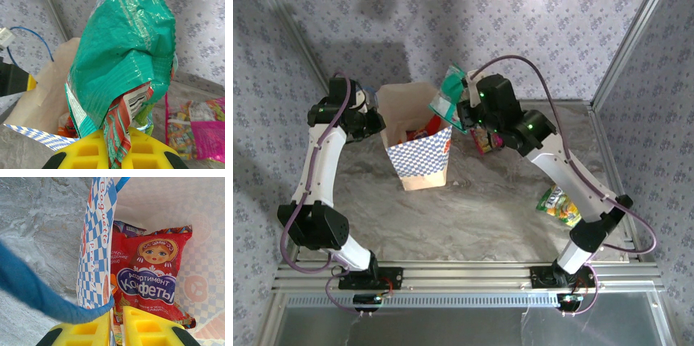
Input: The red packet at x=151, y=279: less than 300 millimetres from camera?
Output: Yes.
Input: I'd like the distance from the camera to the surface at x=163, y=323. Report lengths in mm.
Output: ~65 millimetres.
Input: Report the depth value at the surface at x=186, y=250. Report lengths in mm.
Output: ~287 millimetres.
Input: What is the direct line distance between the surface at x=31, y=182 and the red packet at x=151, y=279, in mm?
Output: ~341 millimetres.
